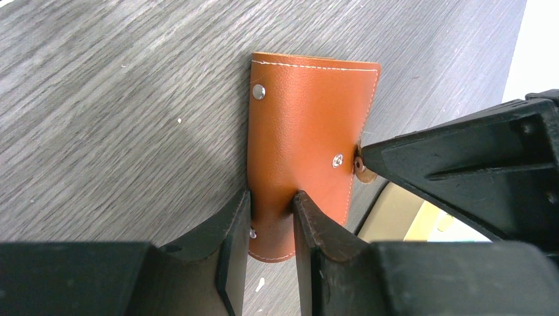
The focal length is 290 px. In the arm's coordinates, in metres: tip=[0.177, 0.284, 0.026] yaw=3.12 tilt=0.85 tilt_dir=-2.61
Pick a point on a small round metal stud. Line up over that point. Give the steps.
Small round metal stud: at (259, 91)
Spot straight below the gripper: (270, 195)
Gap right in the image ≈ -0.005 m
Gap up in the image ≈ 0.055 m
Image right, in the arm's axes = (cos(yaw), sin(yaw)) = (cos(3.12), sin(3.12)) = (-1.000, 0.022)
Image up, in the arm's axes = (-sin(yaw), cos(yaw)) = (-0.022, -1.000)
Move = gap right × image right + gap up × image up = -0.005 × (-1.000, 0.022) + 0.055 × (-0.022, -1.000) = (0.004, -0.055) m
New position = tip + move = (0.177, 0.284) + (0.004, -0.055) = (0.181, 0.229) m
Distance to move = √(0.004² + (-0.055)²) = 0.055 m
Lined up already (within 0.02 m)? 0.055 ≥ 0.02, so no
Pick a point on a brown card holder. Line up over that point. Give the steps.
Brown card holder: at (311, 91)
Spot straight below the gripper: (270, 195)
Gap right in the image ≈ 0.012 m
Gap up in the image ≈ 0.055 m
Image right, in the arm's axes = (cos(yaw), sin(yaw)) = (cos(3.12), sin(3.12)) = (-1.000, 0.022)
Image up, in the arm's axes = (-sin(yaw), cos(yaw)) = (-0.022, -1.000)
Move = gap right × image right + gap up × image up = 0.012 × (-1.000, 0.022) + 0.055 × (-0.022, -1.000) = (-0.013, -0.055) m
New position = tip + move = (0.177, 0.284) + (-0.013, -0.055) = (0.164, 0.229) m
Distance to move = √((-0.013)² + (-0.055)²) = 0.057 m
Lined up already (within 0.02 m)? 0.057 ≥ 0.02, so no
